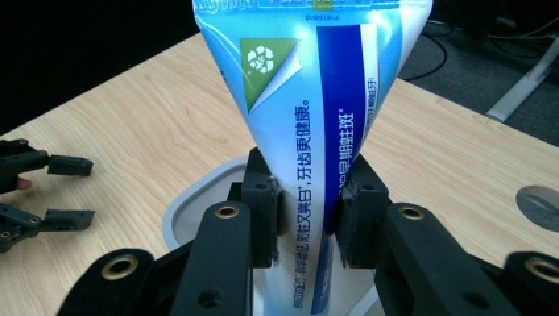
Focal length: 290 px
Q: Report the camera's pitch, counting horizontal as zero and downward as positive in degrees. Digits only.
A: 52
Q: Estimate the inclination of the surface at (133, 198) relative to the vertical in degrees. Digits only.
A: 90
